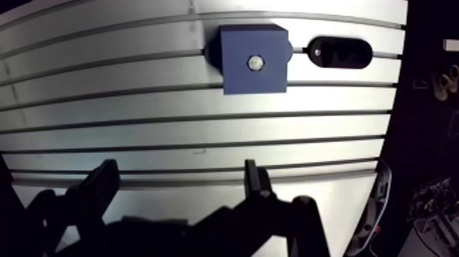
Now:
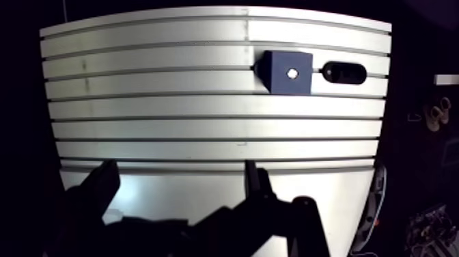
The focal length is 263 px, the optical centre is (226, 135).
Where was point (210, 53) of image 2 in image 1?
[144, 37]
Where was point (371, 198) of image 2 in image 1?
[371, 205]
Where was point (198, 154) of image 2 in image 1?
[148, 164]
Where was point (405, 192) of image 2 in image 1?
[409, 163]
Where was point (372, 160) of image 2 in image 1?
[375, 162]
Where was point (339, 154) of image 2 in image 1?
[331, 158]
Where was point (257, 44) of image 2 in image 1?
[208, 18]
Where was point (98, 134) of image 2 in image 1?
[38, 146]
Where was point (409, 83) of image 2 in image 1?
[416, 48]
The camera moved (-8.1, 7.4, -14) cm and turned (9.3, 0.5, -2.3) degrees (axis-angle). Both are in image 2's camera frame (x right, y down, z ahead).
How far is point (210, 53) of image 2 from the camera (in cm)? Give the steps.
In image 1: (144, 37)
Lens distortion: too large to triangulate
Depth by eye ~ 49.0 cm
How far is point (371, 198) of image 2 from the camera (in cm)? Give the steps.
In image 1: (371, 205)
Lens distortion: too large to triangulate
Depth by eye ~ 60.6 cm
